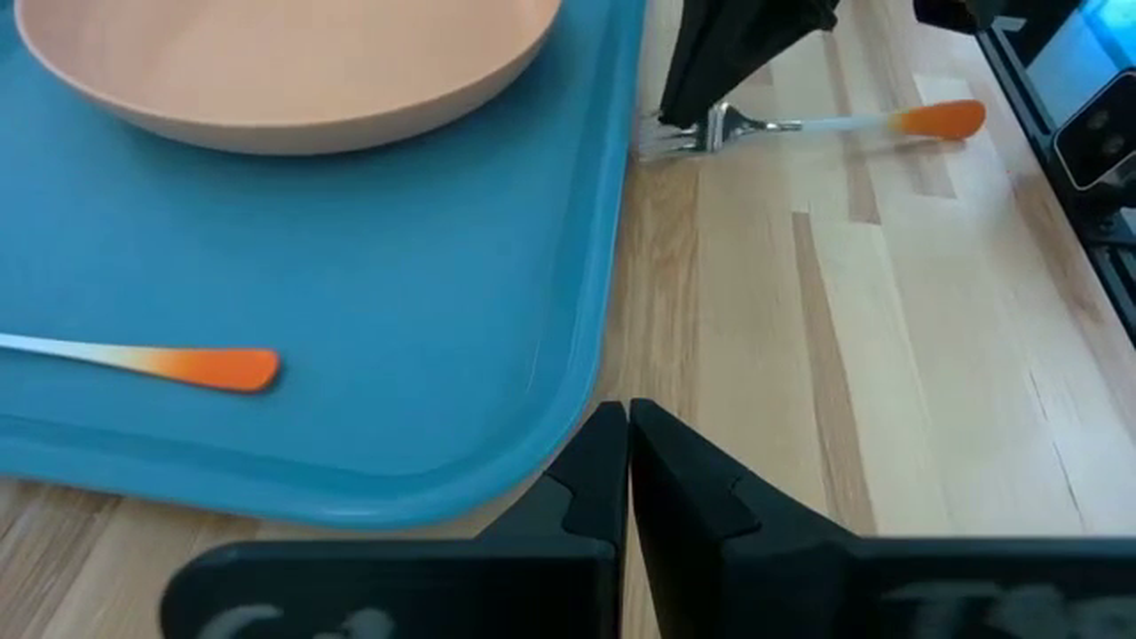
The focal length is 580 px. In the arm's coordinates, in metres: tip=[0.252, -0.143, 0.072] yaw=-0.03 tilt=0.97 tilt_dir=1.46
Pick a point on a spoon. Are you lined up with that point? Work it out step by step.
Spoon: at (231, 370)
Going straight down, the gripper lands at: (573, 548)
Error right in the image: about -0.120 m
Error up in the image: about 0.054 m
Image right, in the arm's axes = (cos(yaw), sin(yaw)) = (cos(-0.03), sin(-0.03)) = (1.000, -0.030)
Image up, in the arm's axes = (-sin(yaw), cos(yaw)) = (0.030, 1.000)
Move = error right * image right + error up * image up = -0.120 * (1.000, -0.030) + 0.054 * (0.030, 1.000) = (-0.118, 0.058) m
New position = tip + move = (0.252, -0.143) + (-0.118, 0.058) = (0.134, -0.085) m
Length of the move = sqrt((-0.118)^2 + 0.058^2) = 0.131 m
Lined up (within 0.02 m)? 0.131 >= 0.02, so no
